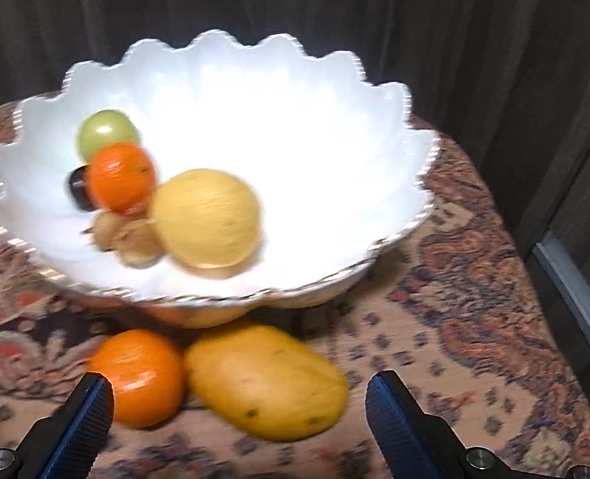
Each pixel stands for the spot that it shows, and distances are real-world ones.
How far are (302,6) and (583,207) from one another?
0.44 meters

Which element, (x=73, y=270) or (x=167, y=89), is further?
(x=167, y=89)

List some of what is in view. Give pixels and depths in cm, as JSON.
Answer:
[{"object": "white scalloped bowl", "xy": [299, 144], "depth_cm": 31.3}, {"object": "yellow mango", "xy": [265, 380], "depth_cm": 16.0}]

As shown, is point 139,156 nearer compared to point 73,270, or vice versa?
point 73,270

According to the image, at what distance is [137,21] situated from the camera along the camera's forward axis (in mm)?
453

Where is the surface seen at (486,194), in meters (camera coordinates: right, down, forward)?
(0.163, -0.039, 0.315)

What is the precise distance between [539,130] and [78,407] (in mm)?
435

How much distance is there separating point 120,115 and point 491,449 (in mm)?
309

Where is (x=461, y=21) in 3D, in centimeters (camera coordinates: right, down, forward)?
(21.1, -26.6, 41.3)

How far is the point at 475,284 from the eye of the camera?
0.806ft

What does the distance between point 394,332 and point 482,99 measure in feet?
1.12

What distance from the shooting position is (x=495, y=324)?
0.23 metres

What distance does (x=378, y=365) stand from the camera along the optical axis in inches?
7.94

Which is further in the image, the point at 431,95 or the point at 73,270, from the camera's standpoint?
the point at 431,95

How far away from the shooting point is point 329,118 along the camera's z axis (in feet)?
1.01

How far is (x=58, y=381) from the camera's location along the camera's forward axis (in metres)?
0.17

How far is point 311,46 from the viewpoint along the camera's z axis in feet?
1.85

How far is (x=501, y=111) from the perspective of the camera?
39.7 cm
